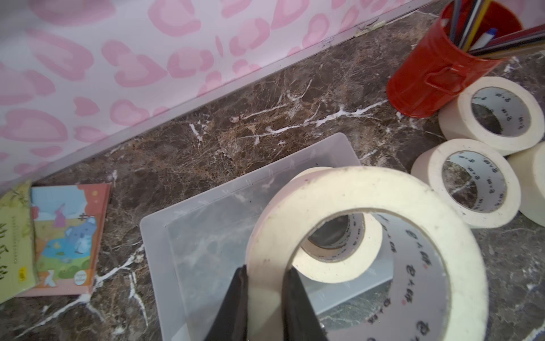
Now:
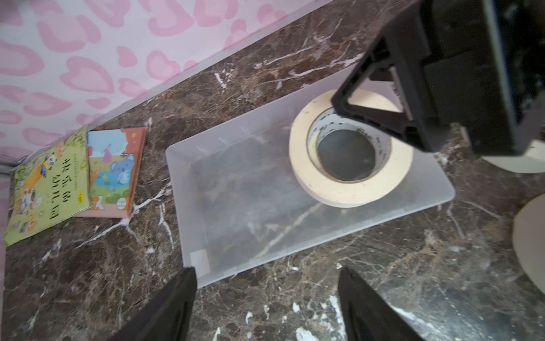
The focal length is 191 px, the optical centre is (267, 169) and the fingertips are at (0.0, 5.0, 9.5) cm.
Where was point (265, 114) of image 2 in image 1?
[247, 179]
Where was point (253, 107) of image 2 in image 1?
[231, 163]
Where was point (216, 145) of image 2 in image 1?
[195, 207]
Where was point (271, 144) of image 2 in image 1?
[252, 203]
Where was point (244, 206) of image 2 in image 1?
[227, 271]
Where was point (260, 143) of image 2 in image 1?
[240, 201]
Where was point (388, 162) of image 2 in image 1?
[363, 241]
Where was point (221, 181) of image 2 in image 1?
[201, 244]
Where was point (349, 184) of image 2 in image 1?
[332, 264]
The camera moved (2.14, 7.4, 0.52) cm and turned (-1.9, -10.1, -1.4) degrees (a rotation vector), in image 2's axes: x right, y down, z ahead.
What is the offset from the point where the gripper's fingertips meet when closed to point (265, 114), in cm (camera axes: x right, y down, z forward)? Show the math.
Same point in image 1: (247, 179)
Lens distortion: small, but non-square pixels can throw off triangulation
Estimated depth ≈ 26.6 cm
Right of the camera ≈ -0.3 cm
Down from the camera ≈ -7.1 cm
From the fingertips = (right, down, depth) − fingertips = (-0.3, -7.1, 26.6) − (0.0, 5.0, 9.5) = (-0.3, -12.1, 17.1) cm
Between the fingers? no
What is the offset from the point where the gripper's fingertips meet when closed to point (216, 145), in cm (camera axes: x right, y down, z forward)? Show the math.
Same point in image 1: (195, 207)
Lens distortion: small, but non-square pixels can throw off triangulation
Estimated depth ≈ 29.3 cm
Right of the camera ≈ -7.8 cm
Down from the camera ≈ -3.4 cm
From the fingertips = (right, down, depth) − fingertips = (-7.8, -3.4, 29.3) − (0.0, 5.0, 9.5) = (-7.8, -8.4, 19.8) cm
Between the fingers? no
